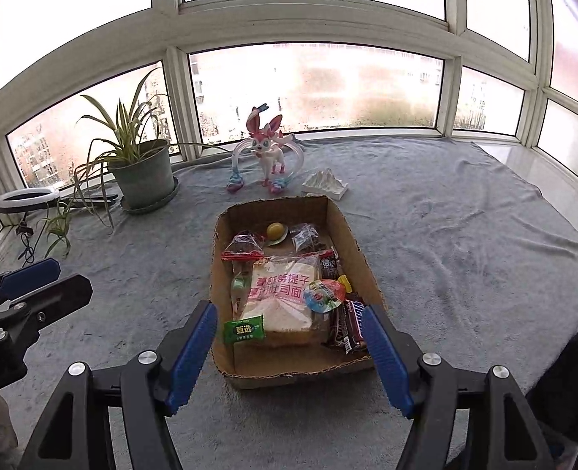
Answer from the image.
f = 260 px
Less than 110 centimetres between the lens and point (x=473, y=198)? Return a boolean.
True
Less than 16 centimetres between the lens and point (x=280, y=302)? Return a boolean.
False
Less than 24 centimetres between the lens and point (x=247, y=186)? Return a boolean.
False
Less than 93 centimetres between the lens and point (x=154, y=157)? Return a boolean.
True
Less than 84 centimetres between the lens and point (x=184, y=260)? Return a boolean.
True
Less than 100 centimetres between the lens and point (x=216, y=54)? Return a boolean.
True
